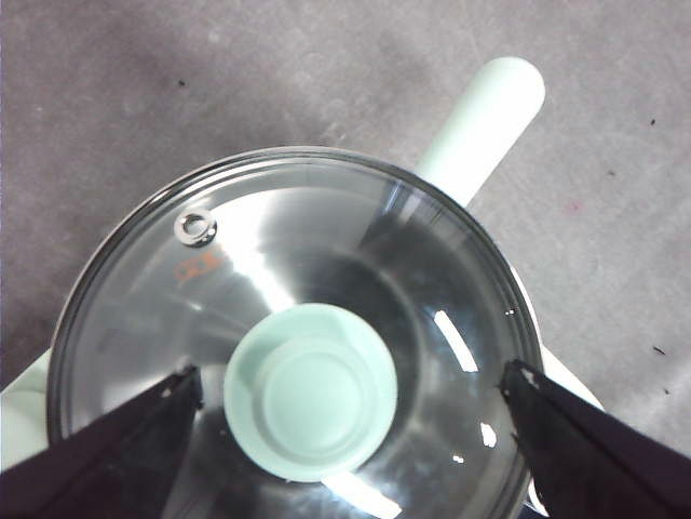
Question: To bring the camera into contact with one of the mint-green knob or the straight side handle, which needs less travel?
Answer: the mint-green knob

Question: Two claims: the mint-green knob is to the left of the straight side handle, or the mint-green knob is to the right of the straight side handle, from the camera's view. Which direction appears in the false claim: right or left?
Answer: right

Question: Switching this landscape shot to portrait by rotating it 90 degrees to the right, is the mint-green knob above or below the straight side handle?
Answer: above

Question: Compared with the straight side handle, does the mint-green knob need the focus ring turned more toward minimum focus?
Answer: yes

